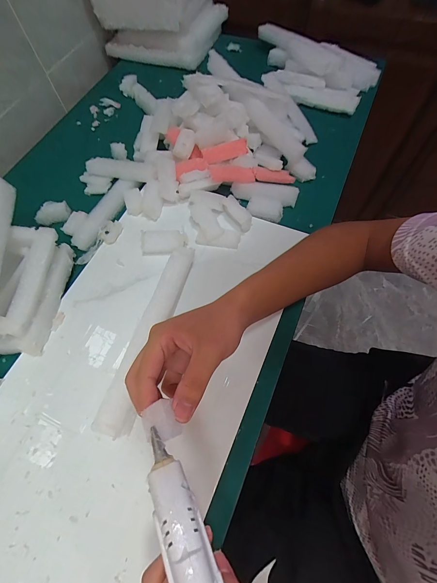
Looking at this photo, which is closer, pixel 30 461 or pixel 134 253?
pixel 30 461

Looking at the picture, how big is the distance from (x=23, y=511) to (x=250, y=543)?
27.8 centimetres

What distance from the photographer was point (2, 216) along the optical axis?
1.184ft

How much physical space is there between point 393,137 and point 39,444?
3.374 ft

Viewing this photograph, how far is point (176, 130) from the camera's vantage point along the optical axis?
49.0 cm

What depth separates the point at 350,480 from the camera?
15.47 inches

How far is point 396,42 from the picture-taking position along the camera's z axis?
1.851ft

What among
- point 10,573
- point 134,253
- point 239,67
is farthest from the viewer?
point 239,67

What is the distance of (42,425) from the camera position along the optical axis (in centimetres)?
34.0

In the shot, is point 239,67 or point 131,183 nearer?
point 131,183

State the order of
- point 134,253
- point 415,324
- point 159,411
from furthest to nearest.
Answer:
point 415,324 → point 134,253 → point 159,411

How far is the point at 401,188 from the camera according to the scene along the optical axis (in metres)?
0.945

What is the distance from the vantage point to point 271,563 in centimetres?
36.8

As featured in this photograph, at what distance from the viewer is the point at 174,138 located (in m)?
0.487

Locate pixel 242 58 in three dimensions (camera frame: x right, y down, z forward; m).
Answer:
(0.056, -0.536, 0.655)

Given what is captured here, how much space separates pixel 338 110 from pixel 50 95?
578mm

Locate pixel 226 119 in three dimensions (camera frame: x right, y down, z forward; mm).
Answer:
(12, -282, 465)

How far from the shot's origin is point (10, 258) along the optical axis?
395 millimetres

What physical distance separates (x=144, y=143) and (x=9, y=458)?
493 millimetres

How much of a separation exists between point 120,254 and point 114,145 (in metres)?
0.221

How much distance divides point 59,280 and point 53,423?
0.614 feet

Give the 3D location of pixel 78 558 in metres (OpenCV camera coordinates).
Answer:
(-0.141, 0.269, 0.286)

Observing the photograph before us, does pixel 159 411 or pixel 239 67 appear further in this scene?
pixel 239 67
